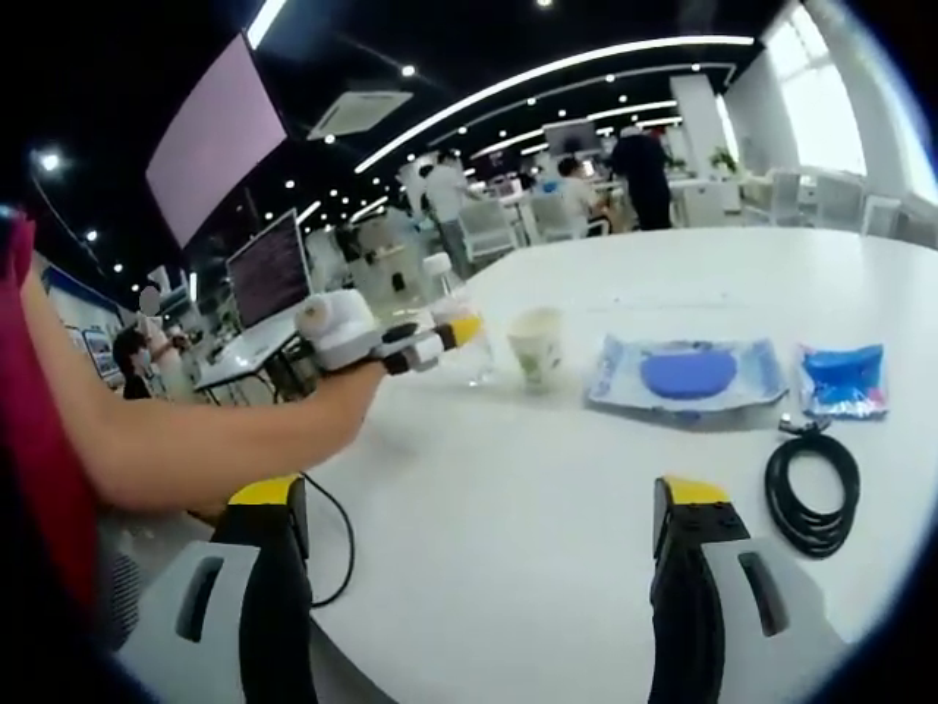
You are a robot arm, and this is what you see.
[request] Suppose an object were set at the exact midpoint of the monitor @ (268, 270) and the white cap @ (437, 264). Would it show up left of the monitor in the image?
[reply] no
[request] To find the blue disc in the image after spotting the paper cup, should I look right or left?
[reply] right
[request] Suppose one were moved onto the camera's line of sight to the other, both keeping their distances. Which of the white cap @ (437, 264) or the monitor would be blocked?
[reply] the monitor
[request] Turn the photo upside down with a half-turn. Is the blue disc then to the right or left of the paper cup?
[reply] left
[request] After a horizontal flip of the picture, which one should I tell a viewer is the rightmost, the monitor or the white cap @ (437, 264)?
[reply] the monitor
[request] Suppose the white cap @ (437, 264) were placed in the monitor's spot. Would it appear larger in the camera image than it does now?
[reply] no
